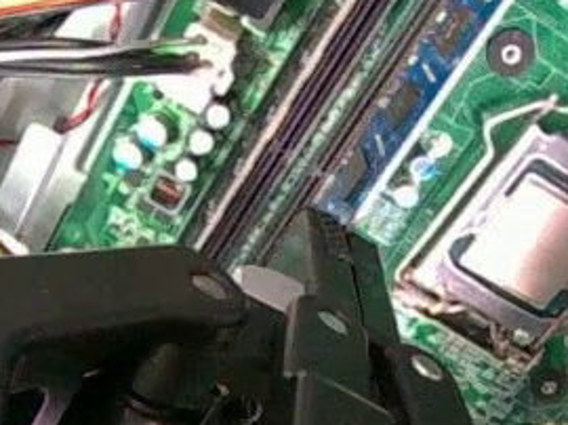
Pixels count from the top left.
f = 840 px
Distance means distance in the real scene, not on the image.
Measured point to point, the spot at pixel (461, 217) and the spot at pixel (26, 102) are 5.2 inches apart.
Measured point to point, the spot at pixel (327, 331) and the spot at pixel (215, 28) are 4.2 inches apart.
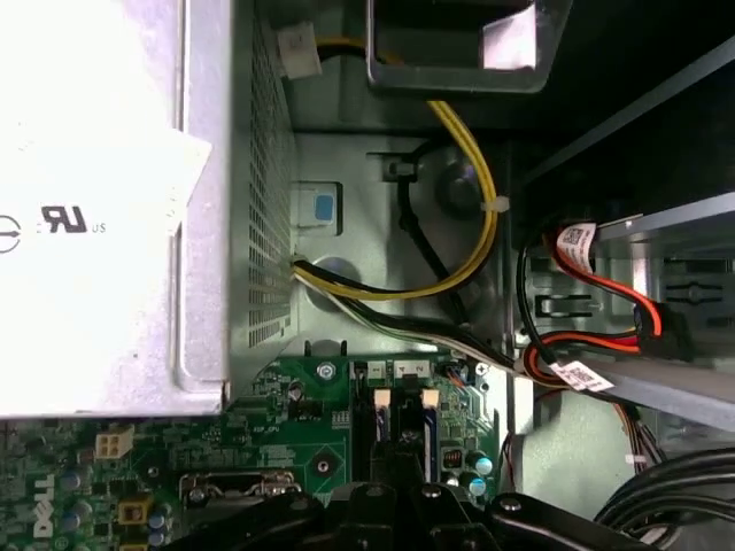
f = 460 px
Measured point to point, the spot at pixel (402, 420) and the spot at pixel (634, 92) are 6.3 inches apart.
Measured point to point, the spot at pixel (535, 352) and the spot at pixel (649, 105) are 4.0 inches apart.
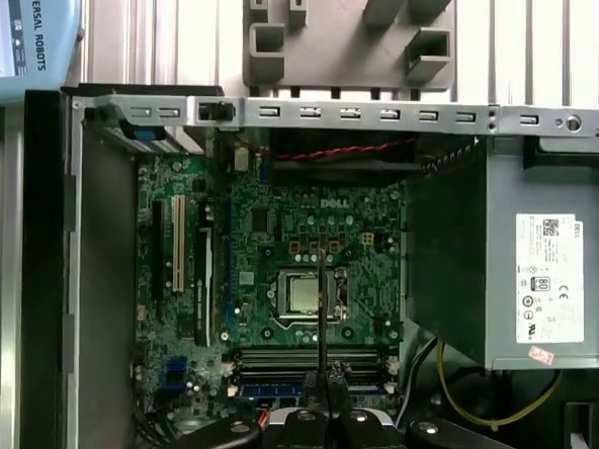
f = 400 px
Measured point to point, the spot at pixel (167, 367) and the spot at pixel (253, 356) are 3.0 inches apart.
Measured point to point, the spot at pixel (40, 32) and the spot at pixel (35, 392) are 11.6 inches apart.
